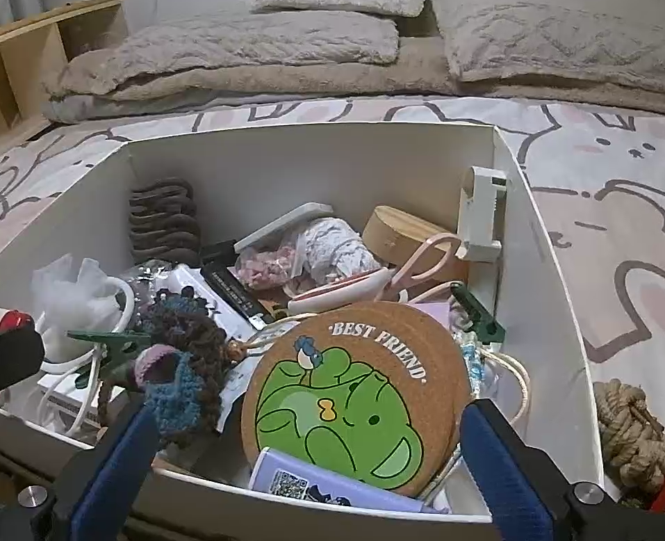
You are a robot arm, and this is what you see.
How far back from the spot at (233, 291) is the spot at (55, 133) along the optical axis?
A: 2.029 m
B: 0.483 m
C: 0.990 m
D: 4.157 m
B
what's the real distance the spot at (619, 85) to the spot at (58, 286)
A: 0.926 m
B: 0.135 m
C: 0.257 m
D: 0.488 m
A
Find the distance between the spot at (619, 85) and the camera.
A: 0.399 m
B: 0.649 m
B
how far away is the spot at (360, 423) from the camera in this shot
A: 0.055 m
B: 0.096 m
C: 0.167 m
C
Between the spot at (55, 133) and the spot at (360, 423), what's the distance?
A: 0.958 m
B: 0.475 m
A
